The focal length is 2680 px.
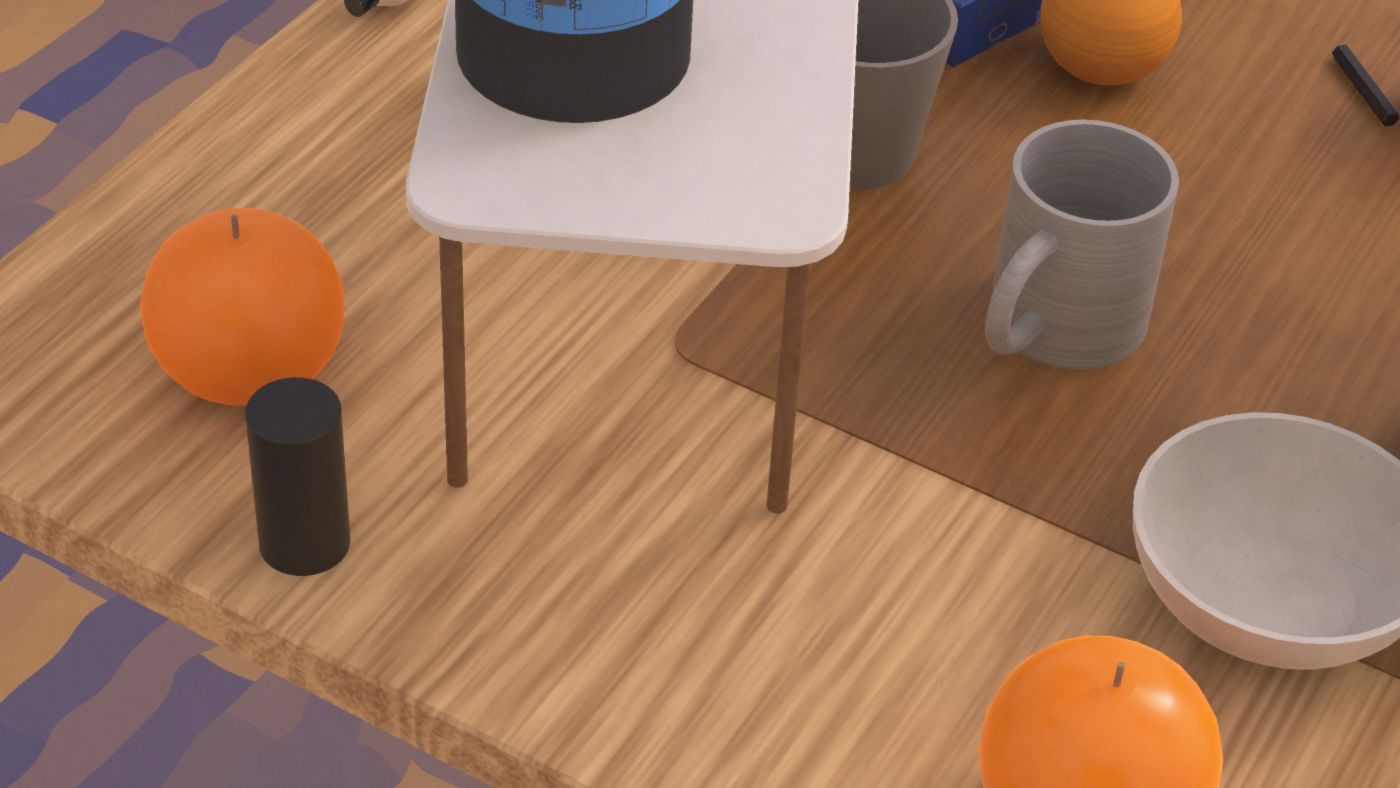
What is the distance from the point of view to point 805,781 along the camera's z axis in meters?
0.955

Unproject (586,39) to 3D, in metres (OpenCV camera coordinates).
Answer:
(-0.040, -0.125, 0.949)

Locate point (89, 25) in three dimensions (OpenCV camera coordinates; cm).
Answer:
(-59.0, -35.6, 259.0)

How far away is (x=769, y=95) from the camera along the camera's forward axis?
3.252 ft

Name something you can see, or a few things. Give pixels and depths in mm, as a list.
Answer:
- bowl (1274, 538): 1042 mm

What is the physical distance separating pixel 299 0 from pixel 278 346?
1657 mm

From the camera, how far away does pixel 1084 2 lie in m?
1.212

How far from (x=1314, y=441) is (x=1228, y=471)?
1.37 inches

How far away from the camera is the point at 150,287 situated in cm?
104.4

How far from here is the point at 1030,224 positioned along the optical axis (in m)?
1.074

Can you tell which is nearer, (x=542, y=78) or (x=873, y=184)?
(x=542, y=78)

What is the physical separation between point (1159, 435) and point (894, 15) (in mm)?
235

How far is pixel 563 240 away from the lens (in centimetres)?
93.2

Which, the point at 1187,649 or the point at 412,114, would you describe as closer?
the point at 1187,649

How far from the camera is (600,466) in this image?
41.81 inches

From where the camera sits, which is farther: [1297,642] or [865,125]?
[865,125]

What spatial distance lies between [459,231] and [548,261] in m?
0.216

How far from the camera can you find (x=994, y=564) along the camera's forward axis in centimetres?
103.3
